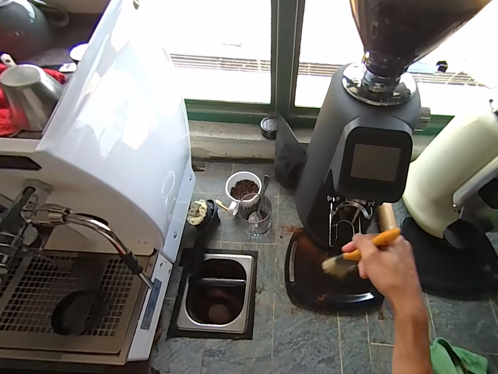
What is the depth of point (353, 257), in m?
0.411
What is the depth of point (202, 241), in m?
0.636
